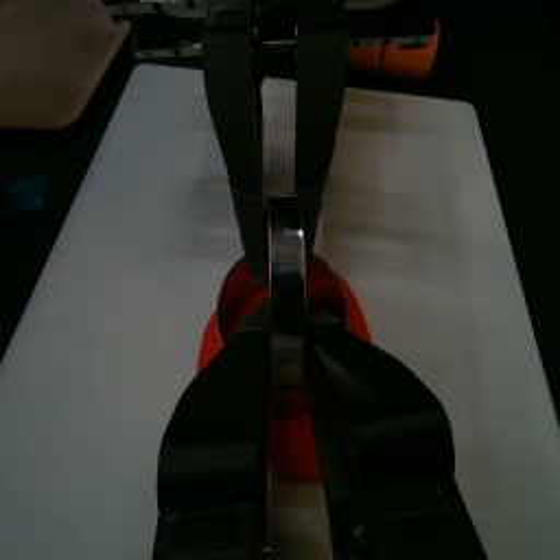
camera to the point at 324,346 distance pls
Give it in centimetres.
10.4cm
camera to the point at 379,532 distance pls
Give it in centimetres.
6.6cm
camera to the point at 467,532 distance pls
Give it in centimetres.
6.4cm
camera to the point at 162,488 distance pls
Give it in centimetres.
6.9cm
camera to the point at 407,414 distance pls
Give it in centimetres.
7.5cm
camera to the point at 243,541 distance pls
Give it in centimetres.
6.5cm
